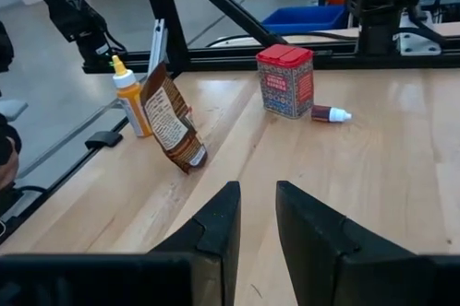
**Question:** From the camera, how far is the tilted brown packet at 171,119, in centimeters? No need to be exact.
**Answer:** 33

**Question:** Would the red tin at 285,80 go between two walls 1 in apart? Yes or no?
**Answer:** No.

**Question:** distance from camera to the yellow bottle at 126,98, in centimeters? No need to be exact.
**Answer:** 41

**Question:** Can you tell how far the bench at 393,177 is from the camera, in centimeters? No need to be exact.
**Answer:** 29

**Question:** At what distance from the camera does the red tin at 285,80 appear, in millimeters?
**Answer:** 378

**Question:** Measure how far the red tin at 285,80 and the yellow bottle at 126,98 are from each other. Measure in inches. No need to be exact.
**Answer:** 8

